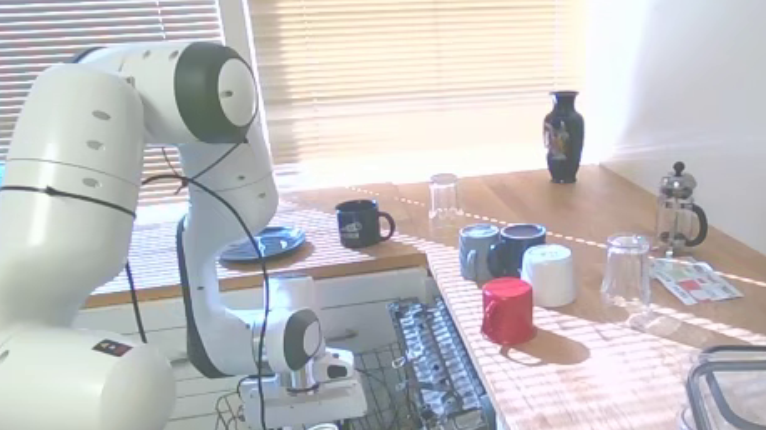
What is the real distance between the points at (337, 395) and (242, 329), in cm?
22.3
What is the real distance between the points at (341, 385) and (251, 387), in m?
0.14
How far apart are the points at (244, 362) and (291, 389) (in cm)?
14.3
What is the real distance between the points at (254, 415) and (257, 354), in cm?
19.3
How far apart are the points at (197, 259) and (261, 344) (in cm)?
14.7
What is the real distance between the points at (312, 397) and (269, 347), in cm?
18.6
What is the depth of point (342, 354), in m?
1.08
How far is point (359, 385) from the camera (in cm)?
107.0
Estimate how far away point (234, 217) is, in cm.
81.1
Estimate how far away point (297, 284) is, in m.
0.99
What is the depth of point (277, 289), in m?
0.98
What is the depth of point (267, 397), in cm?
106.1
